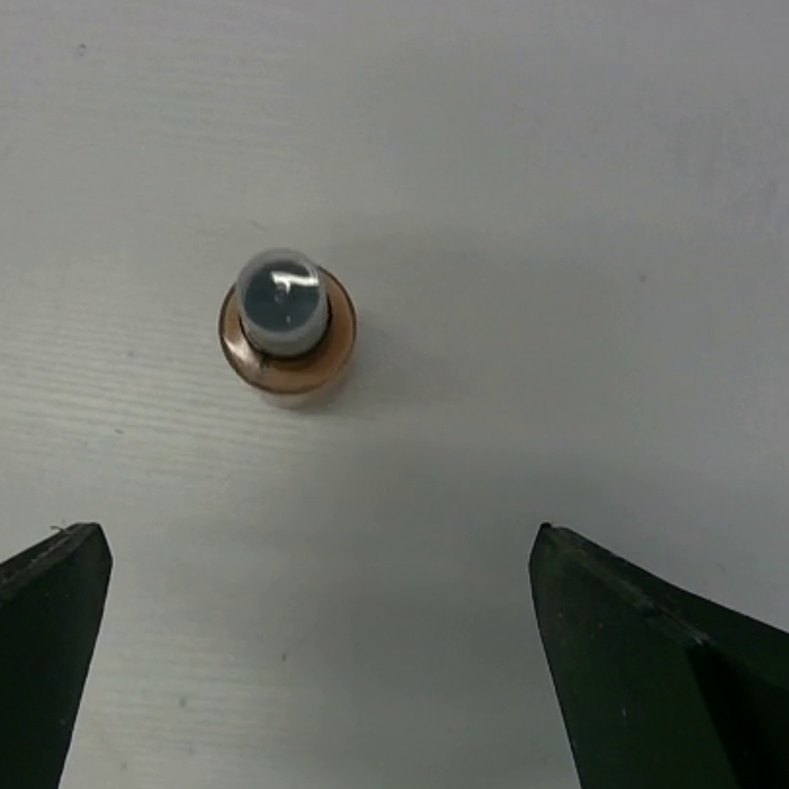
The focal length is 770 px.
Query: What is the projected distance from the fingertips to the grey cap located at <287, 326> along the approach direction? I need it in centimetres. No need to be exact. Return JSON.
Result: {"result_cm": 4}
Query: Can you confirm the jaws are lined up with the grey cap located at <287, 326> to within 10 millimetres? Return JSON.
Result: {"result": false}
